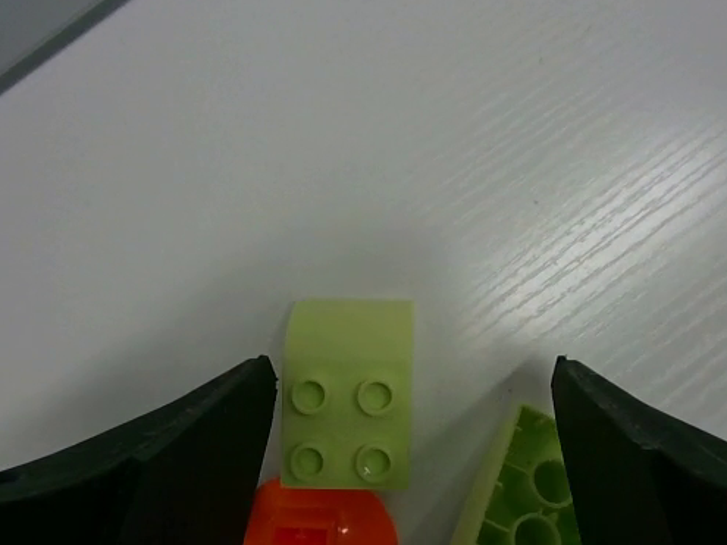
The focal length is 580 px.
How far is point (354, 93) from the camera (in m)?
0.160
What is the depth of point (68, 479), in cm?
7.4
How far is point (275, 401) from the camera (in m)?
0.154
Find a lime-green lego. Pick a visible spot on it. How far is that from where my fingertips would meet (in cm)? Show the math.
Where the fingertips would meet: at (411, 373), depth ~ 14.9 cm
Lime-green lego: at (348, 345), depth ~ 14.4 cm
Ahead = object depth - fingertip depth = 14.4 - 14.9 = -0.5 cm
Right of the fingertips ~ -1.5 cm
Down from the fingertips ~ -0.8 cm
Total distance = sqrt(ahead**2 + right**2 + down**2) = sqrt((-0.5)**2 + (-1.5)**2 + (-0.8)**2) = 1.8 cm
